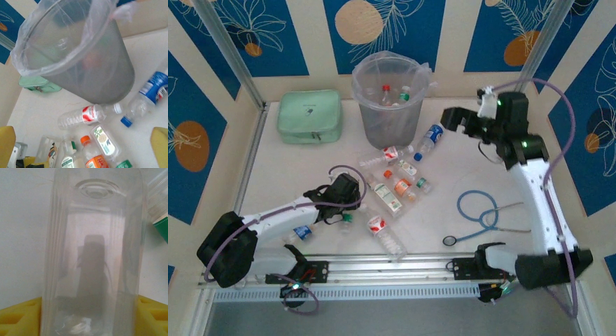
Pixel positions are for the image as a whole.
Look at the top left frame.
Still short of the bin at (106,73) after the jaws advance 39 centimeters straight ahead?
Nope.
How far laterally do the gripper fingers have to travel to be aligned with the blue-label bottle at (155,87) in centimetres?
right 18.8
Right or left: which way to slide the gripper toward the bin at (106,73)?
right
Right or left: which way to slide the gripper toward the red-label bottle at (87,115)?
right
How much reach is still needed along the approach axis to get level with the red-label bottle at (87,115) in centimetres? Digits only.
26.7
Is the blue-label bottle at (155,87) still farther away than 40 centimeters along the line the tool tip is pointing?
Nope.
